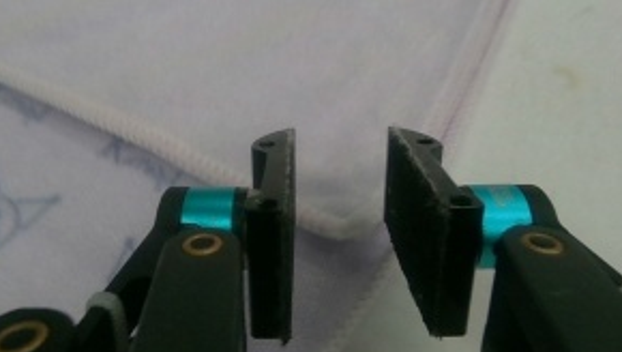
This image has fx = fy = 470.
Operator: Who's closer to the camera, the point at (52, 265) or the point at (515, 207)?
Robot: The point at (515, 207)
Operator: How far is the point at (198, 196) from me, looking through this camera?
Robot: 8.1 cm
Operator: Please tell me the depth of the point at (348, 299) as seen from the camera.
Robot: 11.7 cm
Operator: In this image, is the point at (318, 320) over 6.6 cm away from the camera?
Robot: Yes
